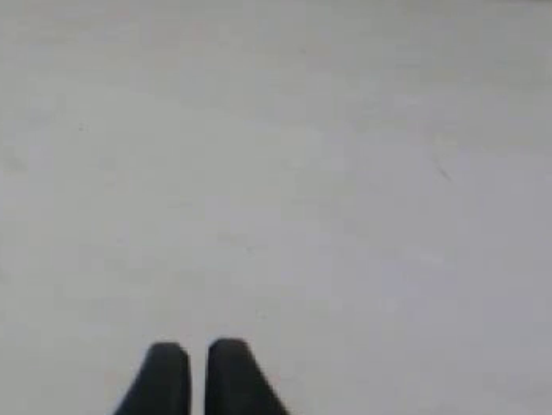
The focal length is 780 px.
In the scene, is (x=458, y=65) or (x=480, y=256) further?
(x=458, y=65)

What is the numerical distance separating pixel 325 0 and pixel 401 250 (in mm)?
146

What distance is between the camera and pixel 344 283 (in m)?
0.326

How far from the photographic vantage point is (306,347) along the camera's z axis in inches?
12.37

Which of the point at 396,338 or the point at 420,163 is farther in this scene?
the point at 420,163

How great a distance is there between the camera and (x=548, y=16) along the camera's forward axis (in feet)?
1.252

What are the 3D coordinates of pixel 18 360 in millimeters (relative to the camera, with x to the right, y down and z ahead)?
(-109, 65, 324)

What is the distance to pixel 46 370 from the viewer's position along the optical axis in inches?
12.62

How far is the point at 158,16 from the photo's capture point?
41.1 centimetres

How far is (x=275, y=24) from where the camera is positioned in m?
0.399

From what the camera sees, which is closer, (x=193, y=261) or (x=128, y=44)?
(x=193, y=261)

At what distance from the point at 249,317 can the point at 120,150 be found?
109 mm

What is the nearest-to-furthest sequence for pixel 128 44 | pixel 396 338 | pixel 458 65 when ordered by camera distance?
1. pixel 396 338
2. pixel 458 65
3. pixel 128 44

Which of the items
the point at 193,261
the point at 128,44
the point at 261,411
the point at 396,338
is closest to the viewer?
the point at 261,411

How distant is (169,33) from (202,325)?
0.164 metres

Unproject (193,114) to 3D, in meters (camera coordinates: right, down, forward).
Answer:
(-0.040, -0.046, 0.376)

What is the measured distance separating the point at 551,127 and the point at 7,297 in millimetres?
250

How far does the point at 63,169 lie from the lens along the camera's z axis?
36.9cm

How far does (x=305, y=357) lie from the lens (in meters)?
0.312

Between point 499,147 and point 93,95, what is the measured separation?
0.196 m

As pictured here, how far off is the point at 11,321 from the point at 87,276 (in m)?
0.038

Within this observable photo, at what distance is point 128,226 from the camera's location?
35.0 cm

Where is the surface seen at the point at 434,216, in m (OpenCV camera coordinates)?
(0.066, 0.004, 0.336)
